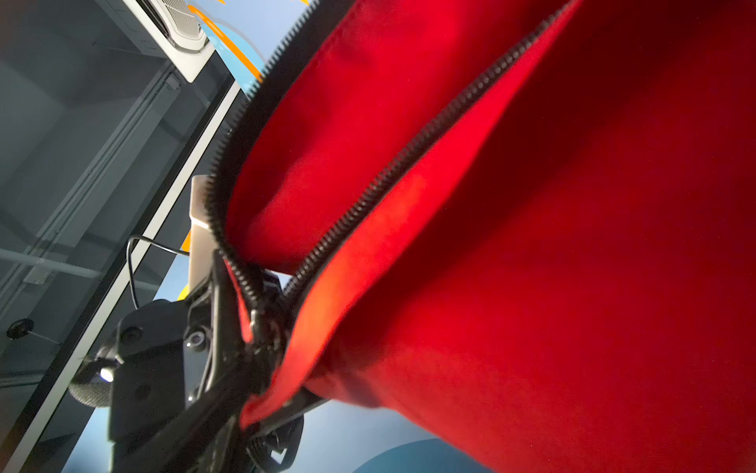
State the lateral offset of the red fabric at column 549, row 371 with respect to the gripper tips. Roughly is fine. Answer: Right by 0.05 m
